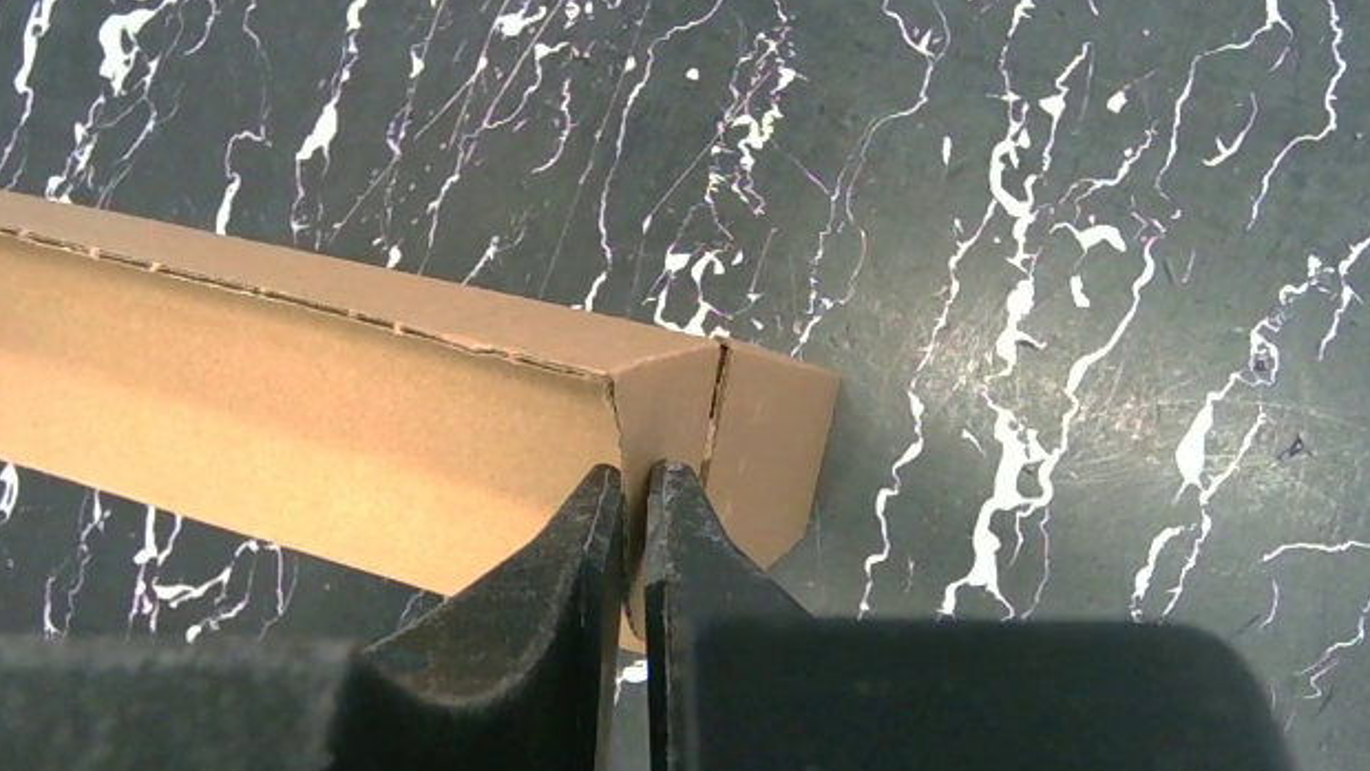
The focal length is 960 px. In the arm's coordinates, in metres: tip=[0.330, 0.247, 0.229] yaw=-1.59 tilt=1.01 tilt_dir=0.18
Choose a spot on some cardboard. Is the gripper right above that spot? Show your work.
Cardboard: pixel (361, 412)
Spot straight below the gripper: (793, 477)
Offset right in the image ≈ -0.069 m
Offset up in the image ≈ 0.015 m
Image right, in the arm's axes = (cos(yaw), sin(yaw)) = (cos(-1.59), sin(-1.59)) = (-0.019, -1.000)
Image up, in the arm's axes = (-sin(yaw), cos(yaw)) = (1.000, -0.019)
Move = offset right × image right + offset up × image up = -0.069 × (-0.019, -1.000) + 0.015 × (1.000, -0.019) = (0.016, 0.069) m
Target = tip + move = (0.330, 0.247) + (0.016, 0.069) = (0.346, 0.316) m
Distance to move = √(0.016² + 0.069²) = 0.071 m
Lined up (within 0.02 m)? 0.071 ≥ 0.02, so no
